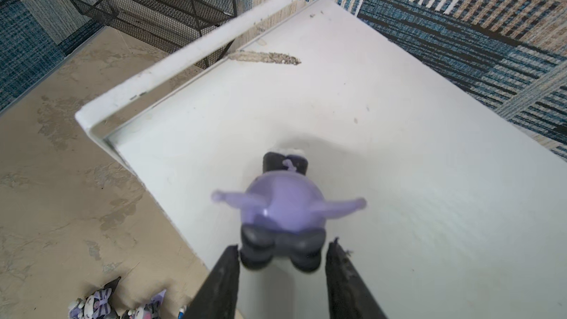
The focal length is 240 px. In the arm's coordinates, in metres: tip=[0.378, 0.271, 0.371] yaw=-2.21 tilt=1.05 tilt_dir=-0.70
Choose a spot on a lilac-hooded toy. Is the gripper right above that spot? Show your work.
Lilac-hooded toy: pixel (281, 206)
Where the gripper would land: (281, 261)
Offset right in the picture: about -0.002 m
Offset up in the picture: about 0.015 m
Picture right, in the arm's axes = (cos(yaw), sin(yaw)) = (cos(-2.21), sin(-2.21)) = (-0.597, -0.803)
Picture up, in the arm's axes = (-sin(yaw), cos(yaw)) = (0.803, -0.597)
Move = offset right * picture right + offset up * picture up = -0.002 * (-0.597, -0.803) + 0.015 * (0.803, -0.597) = (0.013, -0.007) m
Target = tip + move = (0.378, 0.271) + (0.013, -0.007) = (0.391, 0.264) m
Length of the move = sqrt(0.013^2 + (-0.007)^2) = 0.015 m
Lined up (within 0.02 m)? 0.015 < 0.02, so yes
